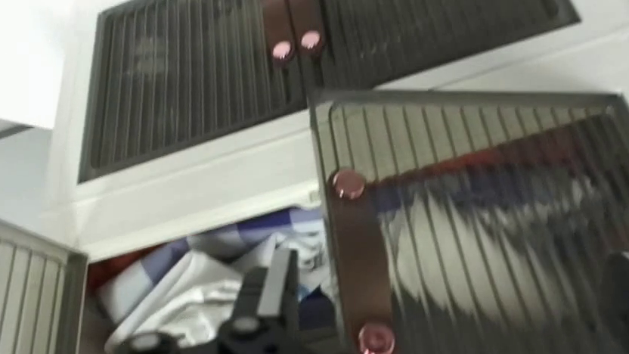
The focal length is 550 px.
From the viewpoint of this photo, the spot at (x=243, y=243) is 0.431 m away.
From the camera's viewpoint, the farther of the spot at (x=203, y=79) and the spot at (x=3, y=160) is the spot at (x=3, y=160).
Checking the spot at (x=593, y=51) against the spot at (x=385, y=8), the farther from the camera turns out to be the spot at (x=385, y=8).
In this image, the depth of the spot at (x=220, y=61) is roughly 0.478 m.
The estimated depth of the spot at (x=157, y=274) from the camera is 0.435 m.
